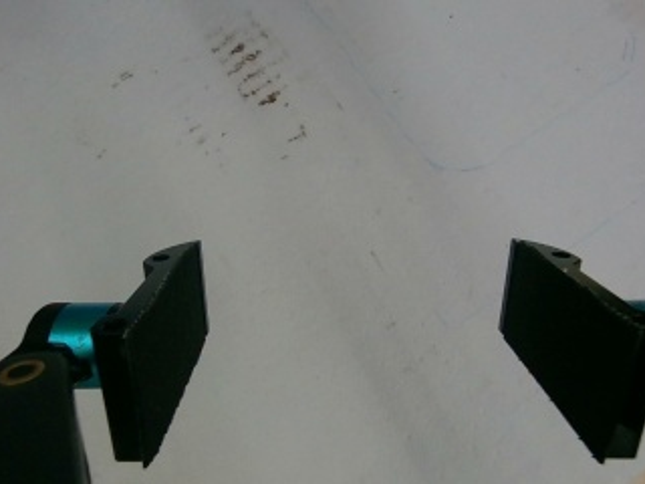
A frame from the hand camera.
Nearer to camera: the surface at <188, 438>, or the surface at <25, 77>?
surface at <188, 438>
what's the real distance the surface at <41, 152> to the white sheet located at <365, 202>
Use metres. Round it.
0.22
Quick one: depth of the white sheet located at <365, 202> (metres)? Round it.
0.28
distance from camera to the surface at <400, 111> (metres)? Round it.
0.30
